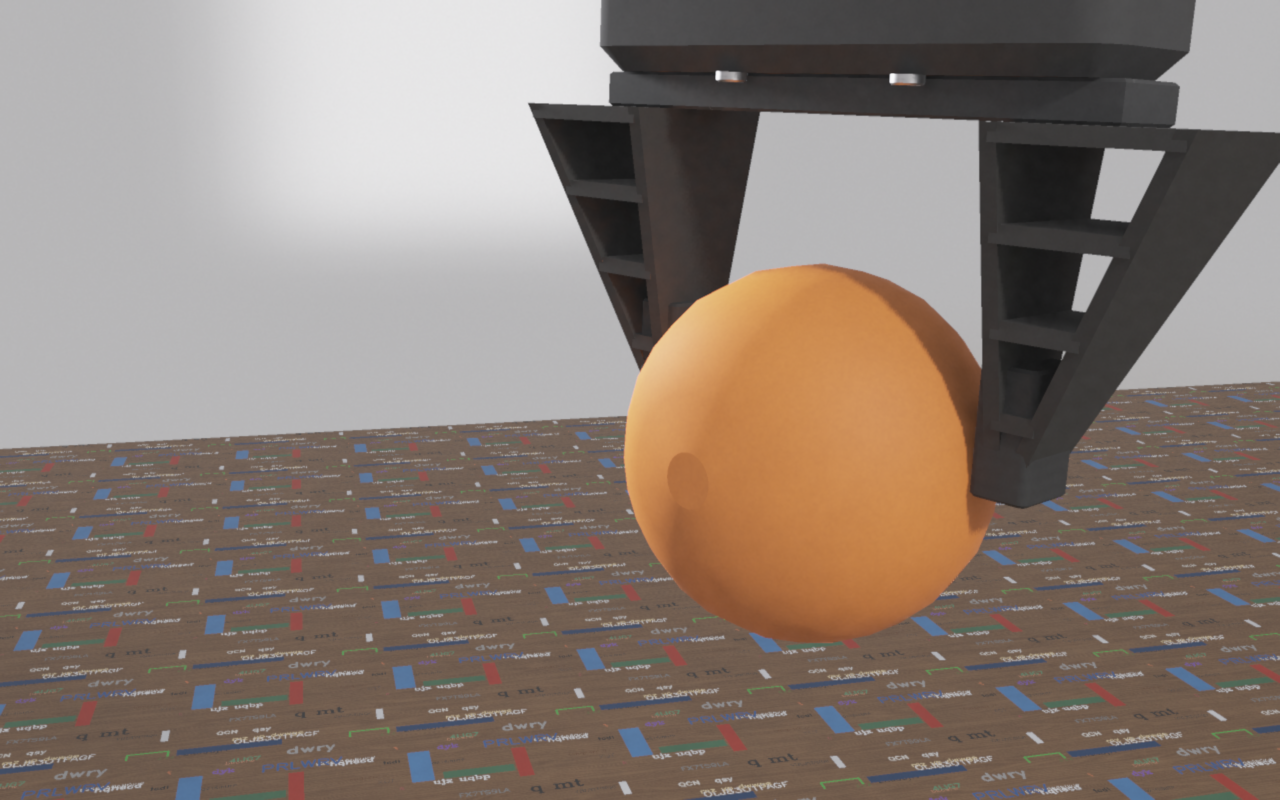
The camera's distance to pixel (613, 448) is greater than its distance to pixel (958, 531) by 13.0 ft.
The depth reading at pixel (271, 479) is 12.5 ft.
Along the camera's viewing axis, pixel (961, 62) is 0.6 ft out.
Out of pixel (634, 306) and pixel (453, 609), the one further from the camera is pixel (453, 609).
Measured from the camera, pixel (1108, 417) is 15.2 ft away.
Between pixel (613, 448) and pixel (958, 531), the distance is 13.1 ft.
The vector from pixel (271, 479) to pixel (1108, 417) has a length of 9.2 ft.
